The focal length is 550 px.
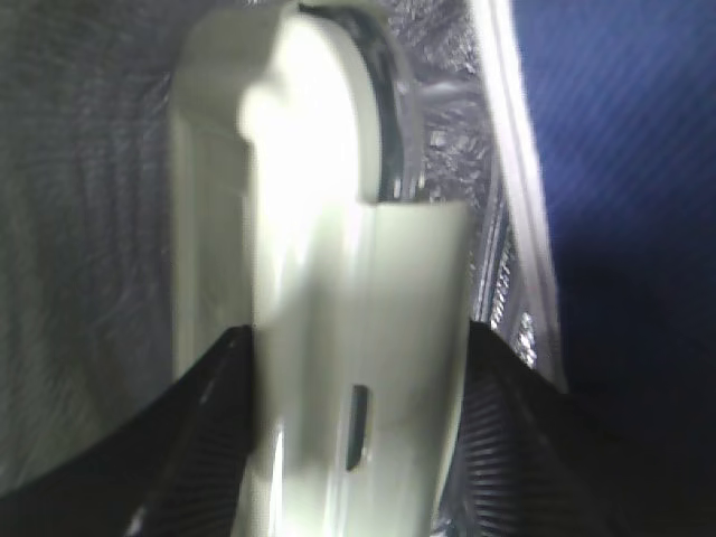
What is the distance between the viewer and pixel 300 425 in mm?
102

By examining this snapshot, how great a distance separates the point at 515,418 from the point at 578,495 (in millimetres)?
22

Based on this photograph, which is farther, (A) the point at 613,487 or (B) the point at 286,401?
(B) the point at 286,401

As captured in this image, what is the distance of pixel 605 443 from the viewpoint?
0.074m

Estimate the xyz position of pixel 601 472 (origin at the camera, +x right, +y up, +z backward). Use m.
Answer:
(0.029, -0.027, -0.067)

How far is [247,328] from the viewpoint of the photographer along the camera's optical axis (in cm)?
11.4

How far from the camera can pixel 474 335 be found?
110 mm

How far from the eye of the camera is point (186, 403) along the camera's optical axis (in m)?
0.086

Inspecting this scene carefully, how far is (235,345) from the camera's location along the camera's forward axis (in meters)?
0.105

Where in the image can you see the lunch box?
(337, 281)

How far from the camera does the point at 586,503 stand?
6.0cm

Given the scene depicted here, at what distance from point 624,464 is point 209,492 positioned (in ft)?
0.199

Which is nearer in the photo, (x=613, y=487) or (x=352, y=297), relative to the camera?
(x=613, y=487)

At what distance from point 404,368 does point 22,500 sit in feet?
0.192

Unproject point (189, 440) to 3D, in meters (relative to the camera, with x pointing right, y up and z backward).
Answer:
(-0.024, -0.027, -0.077)

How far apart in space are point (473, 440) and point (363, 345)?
32 mm

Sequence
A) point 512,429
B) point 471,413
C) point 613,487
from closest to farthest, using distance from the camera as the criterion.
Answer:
point 613,487 < point 512,429 < point 471,413

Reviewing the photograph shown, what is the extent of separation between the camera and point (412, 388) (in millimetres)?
100
